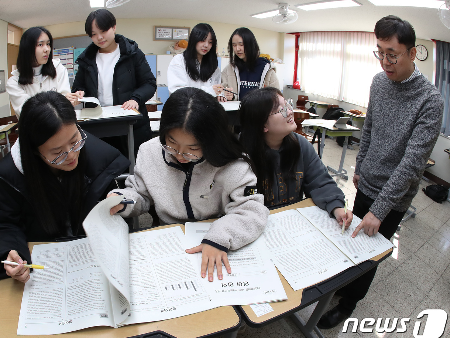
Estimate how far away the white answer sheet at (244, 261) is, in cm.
87.5
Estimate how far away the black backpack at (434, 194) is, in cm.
330.1
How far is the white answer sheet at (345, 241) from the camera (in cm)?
109.8
